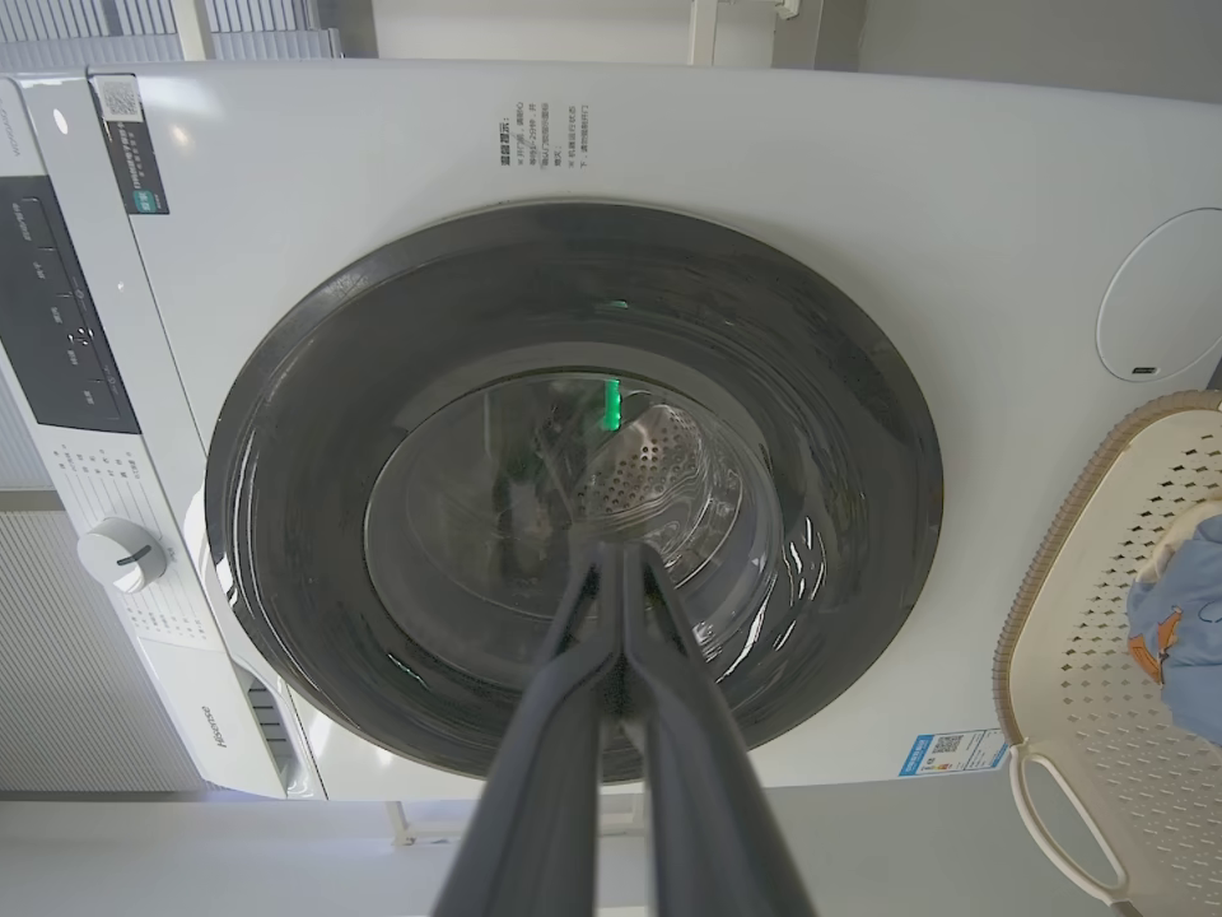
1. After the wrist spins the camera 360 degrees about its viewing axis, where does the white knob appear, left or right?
Left
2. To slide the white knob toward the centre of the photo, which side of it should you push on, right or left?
Left
